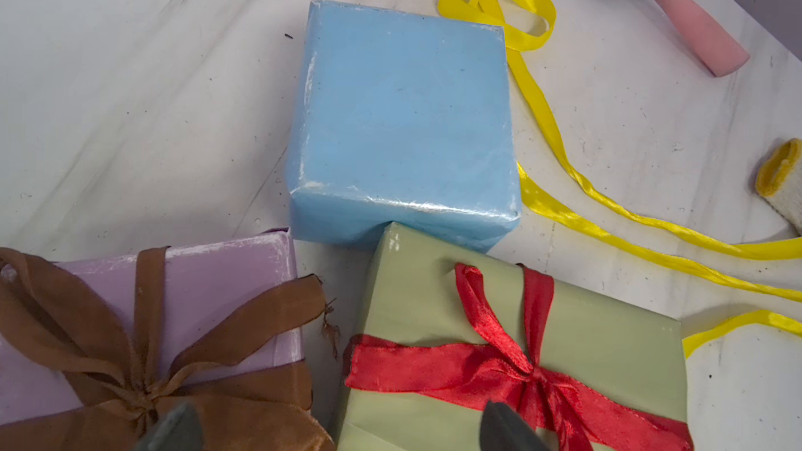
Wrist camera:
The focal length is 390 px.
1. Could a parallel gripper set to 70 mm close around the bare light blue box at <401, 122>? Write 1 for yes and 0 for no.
0
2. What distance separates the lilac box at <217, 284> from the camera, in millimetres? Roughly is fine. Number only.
186
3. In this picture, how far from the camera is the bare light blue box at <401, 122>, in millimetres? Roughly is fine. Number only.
226
